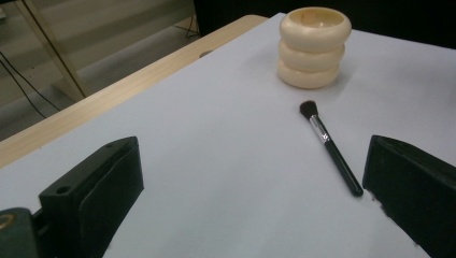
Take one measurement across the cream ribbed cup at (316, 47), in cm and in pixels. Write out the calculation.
Actual size ≈ 9.5 cm
Edge pixels: (278, 45), (343, 49)
Size in the image = √((343 - 278)² + (49 - 45)²) = 65 px
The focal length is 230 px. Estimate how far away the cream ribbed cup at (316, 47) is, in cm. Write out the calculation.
Distance = focal length · actual size / size in the image = 230 · 9.5 / 65 = 33.6 cm
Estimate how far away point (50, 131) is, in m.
0.378
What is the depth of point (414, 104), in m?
0.340
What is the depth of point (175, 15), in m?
1.647
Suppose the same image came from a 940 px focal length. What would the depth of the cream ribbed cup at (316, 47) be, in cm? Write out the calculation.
Distance = focal length · actual size / size in the image = 940 · 9.5 / 65 = 137.4 cm
